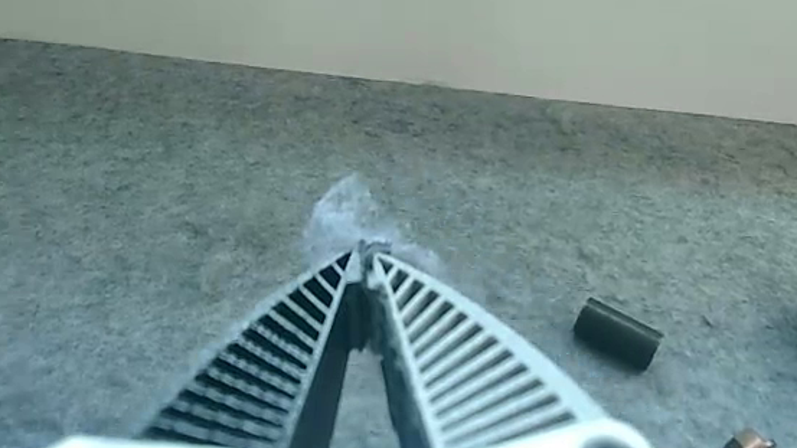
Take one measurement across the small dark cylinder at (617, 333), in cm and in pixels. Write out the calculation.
Physical span ≈ 1.8 cm
Edge pixels: (607, 353), (626, 316)
Span in the image = √((626 - 607)² + (353 - 316)²) = 42 px
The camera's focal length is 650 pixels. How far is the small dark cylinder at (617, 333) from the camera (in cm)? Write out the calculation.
Distance = focal length × physical span / span in the image = 650 × 1.8 / 42 = 27.9 cm
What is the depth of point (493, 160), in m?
0.410
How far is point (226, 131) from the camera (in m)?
0.403
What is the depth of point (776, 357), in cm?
29.8
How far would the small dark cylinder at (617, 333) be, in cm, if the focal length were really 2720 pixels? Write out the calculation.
Distance = focal length × physical span / span in the image = 2720 × 1.8 / 42 = 116.6 cm
